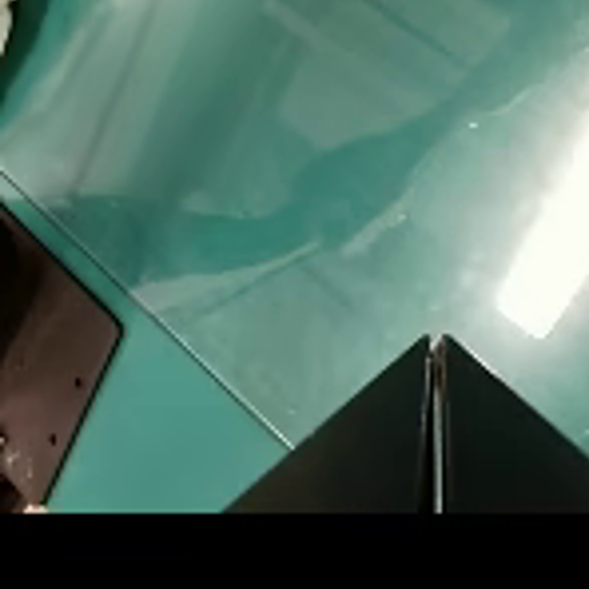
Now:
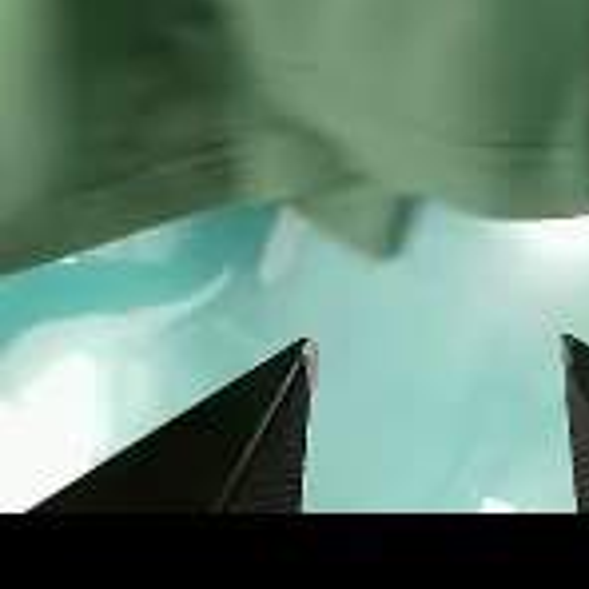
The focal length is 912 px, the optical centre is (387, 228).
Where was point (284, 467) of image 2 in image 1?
on the gripper
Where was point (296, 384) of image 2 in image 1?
on the gripper
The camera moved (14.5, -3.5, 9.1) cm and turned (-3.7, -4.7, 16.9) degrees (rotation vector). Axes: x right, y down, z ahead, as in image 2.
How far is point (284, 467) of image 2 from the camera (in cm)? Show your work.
Match in image 1: it moves with the camera, so can't triangulate
Estimated depth ≈ 14.9 cm
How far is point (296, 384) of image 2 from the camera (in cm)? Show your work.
Match in image 1: it moves with the camera, so can't triangulate
Estimated depth ≈ 15.2 cm
